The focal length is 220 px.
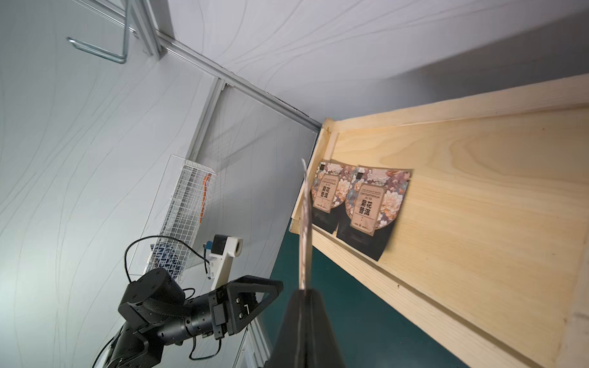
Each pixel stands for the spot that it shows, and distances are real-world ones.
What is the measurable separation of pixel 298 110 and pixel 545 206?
28.59 inches

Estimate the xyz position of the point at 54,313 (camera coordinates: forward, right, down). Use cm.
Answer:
(61.6, -65.5, 33.1)

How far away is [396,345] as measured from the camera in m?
0.371

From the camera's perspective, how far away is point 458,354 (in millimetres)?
141

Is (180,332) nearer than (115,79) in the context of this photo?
Yes

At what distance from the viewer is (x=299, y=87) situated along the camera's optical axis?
2.005 ft

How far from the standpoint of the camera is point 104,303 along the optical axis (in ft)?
2.147

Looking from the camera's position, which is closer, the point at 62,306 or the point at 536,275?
the point at 536,275

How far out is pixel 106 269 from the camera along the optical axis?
0.646 m

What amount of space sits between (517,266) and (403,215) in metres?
0.084

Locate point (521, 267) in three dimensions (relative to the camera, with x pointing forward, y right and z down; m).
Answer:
(0.129, 0.139, 0.048)

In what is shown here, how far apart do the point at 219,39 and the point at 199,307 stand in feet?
1.772

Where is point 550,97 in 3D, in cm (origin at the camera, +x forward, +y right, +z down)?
(14.0, 17.3, -5.4)

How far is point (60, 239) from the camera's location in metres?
0.601

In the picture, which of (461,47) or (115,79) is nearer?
(461,47)

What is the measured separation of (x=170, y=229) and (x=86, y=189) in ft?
0.772

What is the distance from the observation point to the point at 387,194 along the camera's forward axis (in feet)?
0.739

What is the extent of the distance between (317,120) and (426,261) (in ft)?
2.274

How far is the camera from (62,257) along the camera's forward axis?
0.607 m

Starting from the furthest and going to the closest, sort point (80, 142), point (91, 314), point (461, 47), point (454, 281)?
point (91, 314) > point (80, 142) > point (461, 47) > point (454, 281)

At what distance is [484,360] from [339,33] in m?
0.416

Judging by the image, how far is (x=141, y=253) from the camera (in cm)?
65.5

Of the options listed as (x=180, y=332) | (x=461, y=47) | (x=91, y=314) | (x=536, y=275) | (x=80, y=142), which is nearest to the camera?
(x=536, y=275)
